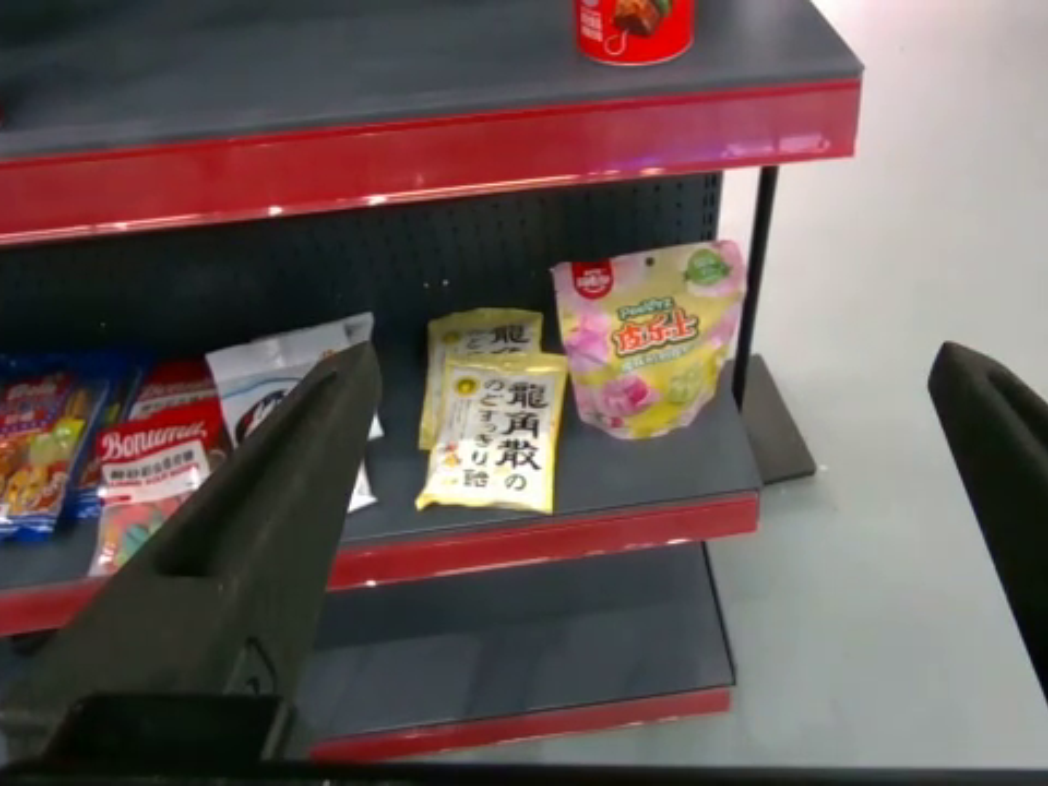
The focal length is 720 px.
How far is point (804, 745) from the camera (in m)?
1.041
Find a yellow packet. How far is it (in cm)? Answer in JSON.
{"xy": [503, 389], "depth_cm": 76.7}
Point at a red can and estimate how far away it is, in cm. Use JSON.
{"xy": [653, 42], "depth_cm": 38.0}
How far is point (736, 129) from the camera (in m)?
0.384
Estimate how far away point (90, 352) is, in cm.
81.4
